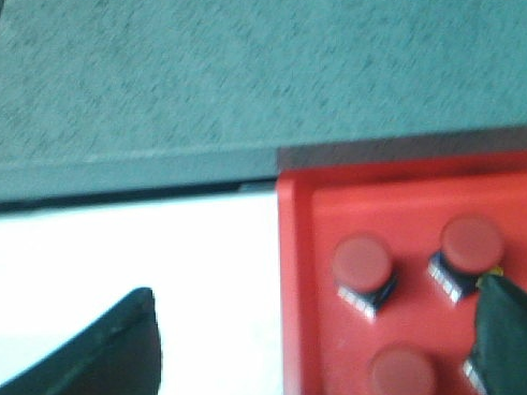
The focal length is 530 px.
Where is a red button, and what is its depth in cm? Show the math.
Pixel: (471, 238)
Edges: (441, 244), (503, 244)
Apparent span = 503 - 441 = 62 px
True span ≈ 3.6 cm
Distance from the camera = focal length * true span / apparent span = 530 * 3.6 / 62 = 30.8 cm
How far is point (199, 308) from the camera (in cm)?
40.1
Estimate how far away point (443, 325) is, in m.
0.371
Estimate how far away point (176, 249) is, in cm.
42.4
